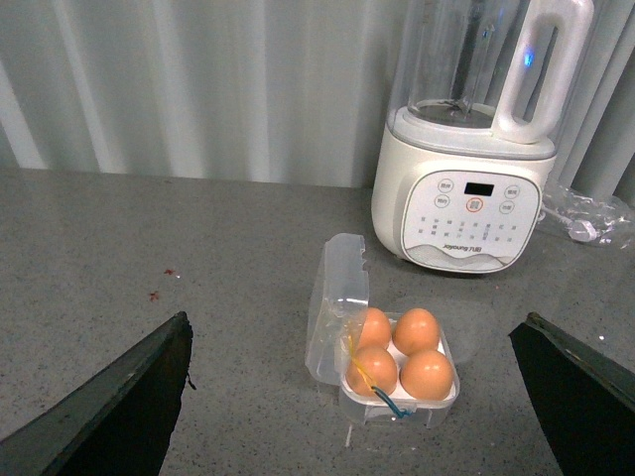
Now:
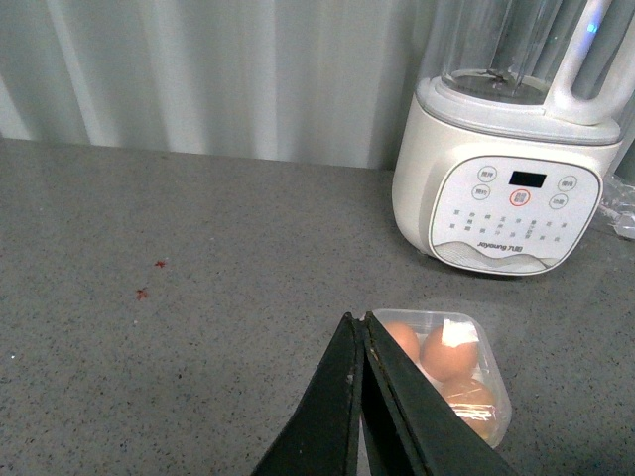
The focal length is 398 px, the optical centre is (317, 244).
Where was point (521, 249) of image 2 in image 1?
[480, 249]
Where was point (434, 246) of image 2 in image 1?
[406, 249]
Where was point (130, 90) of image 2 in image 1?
[138, 123]
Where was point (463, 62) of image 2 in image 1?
[425, 94]
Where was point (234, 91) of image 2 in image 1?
[231, 122]
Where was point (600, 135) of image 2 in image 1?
[537, 151]
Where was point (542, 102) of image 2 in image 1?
[489, 125]
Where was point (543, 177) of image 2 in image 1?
[491, 186]
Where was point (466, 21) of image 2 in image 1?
[426, 60]
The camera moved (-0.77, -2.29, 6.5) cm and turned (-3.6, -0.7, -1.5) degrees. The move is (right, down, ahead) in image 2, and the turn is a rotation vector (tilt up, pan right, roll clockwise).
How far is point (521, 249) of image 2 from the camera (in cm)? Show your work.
Match in image 1: (480, 249)
Lens distortion: small
Without the rotation = (480, 249) rotated by (3.6, 0.7, 1.5) degrees = (486, 228)
Disparity in x = 486 - 521 = -35 px
Pixels from centre = 486 - 317 = 169 px
Depth = (focal length * move right - pixels from centre * move ahead) / disparity = (398 * (-0.77) - 169 * 6.5) / (-35) = (-306.46 - 1098.5) / (-35) = -1404.96 / (-35) = 40.1 cm
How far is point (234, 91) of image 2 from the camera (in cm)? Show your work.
Match in image 1: (231, 122)
Lens distortion: small
Without the rotation = (231, 122) rotated by (3.6, 0.7, 1.5) degrees = (238, 92)
Disparity in x = 238 - 234 = 4 px, too small to triangulate
Estimated depth ~ 59.7 cm
